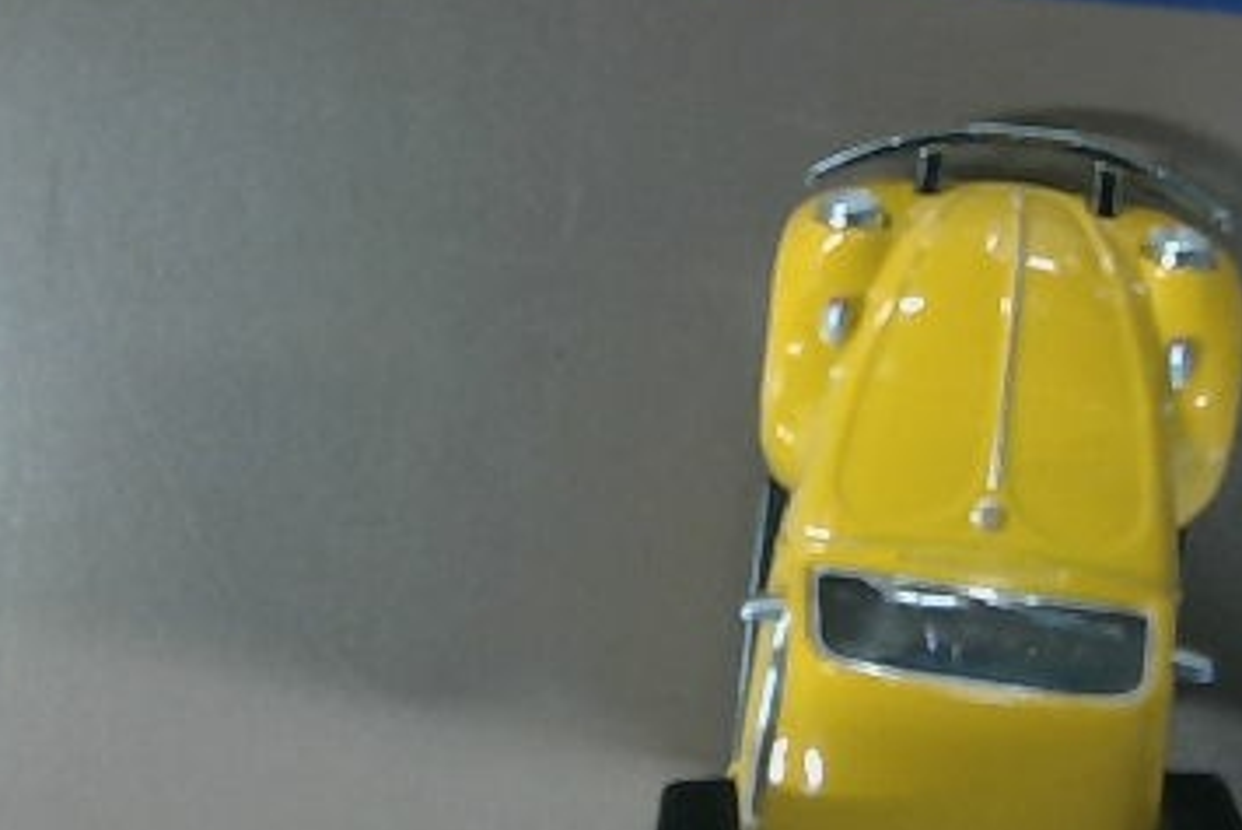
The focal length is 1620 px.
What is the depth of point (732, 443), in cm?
18.5
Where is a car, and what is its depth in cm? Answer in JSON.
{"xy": [1005, 348], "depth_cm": 14.8}
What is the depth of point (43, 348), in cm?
18.9
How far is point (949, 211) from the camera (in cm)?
15.4
